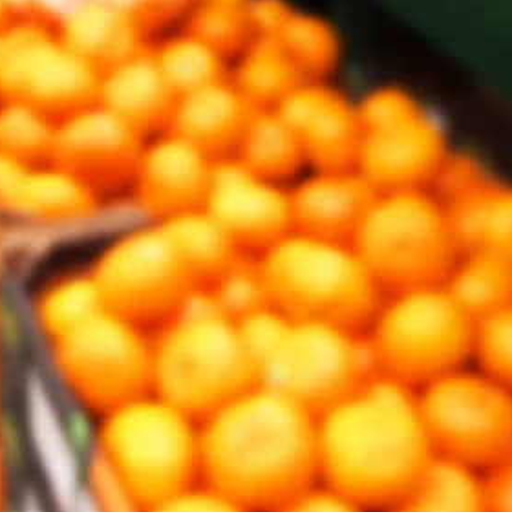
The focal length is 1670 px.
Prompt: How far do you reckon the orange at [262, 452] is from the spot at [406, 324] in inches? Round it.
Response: 6 inches

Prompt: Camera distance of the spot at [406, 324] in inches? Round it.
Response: 45 inches

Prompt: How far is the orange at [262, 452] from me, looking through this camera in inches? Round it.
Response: 41 inches

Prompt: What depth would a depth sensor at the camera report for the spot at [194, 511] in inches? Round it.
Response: 41 inches

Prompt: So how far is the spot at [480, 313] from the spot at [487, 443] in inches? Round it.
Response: 5 inches

